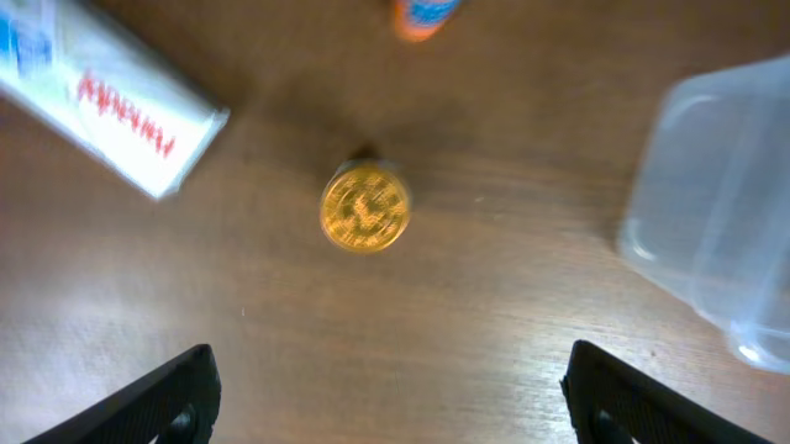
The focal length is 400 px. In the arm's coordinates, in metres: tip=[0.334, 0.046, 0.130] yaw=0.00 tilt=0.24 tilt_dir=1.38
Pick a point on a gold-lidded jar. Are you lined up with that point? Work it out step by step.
Gold-lidded jar: at (367, 209)
Spot straight below the gripper: (385, 252)
Offset right in the image ≈ -0.008 m
Offset up in the image ≈ 0.021 m
Image right, in the arm's axes = (cos(yaw), sin(yaw)) = (cos(0.00), sin(0.00)) = (1.000, 0.000)
Image up, in the arm's axes = (-sin(yaw), cos(yaw)) = (0.000, 1.000)
Move = offset right × image right + offset up × image up = -0.008 × (1.000, 0.000) + 0.021 × (0.000, 1.000) = (-0.008, 0.021) m
Target = tip + move = (0.334, 0.046) + (-0.008, 0.021) = (0.326, 0.067) m
Length of the move = √((-0.008)² + 0.021²) = 0.022 m
Lined up (within 0.02 m)? 0.022 ≥ 0.02, so no
